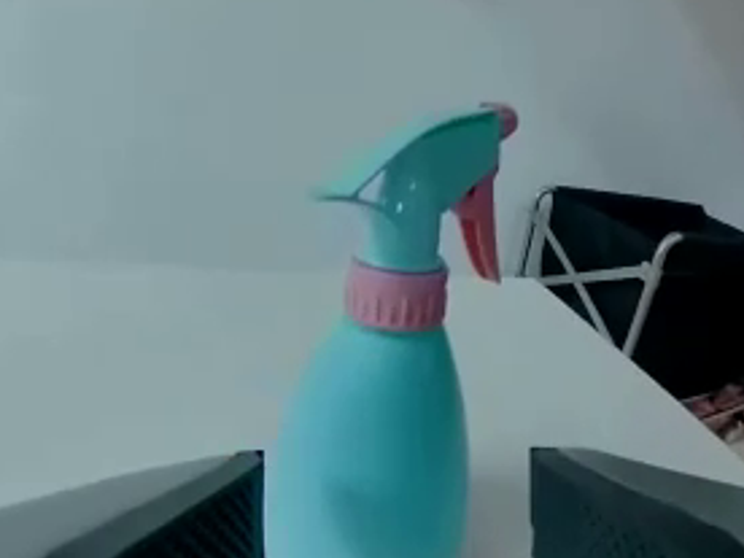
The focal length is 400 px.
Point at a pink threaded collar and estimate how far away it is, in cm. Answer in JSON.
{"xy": [400, 297], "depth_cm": 11.1}
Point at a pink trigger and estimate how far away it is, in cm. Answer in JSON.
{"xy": [481, 230], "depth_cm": 14.6}
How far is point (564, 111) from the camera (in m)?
1.189
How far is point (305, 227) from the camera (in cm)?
114.5
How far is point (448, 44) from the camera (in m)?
1.050
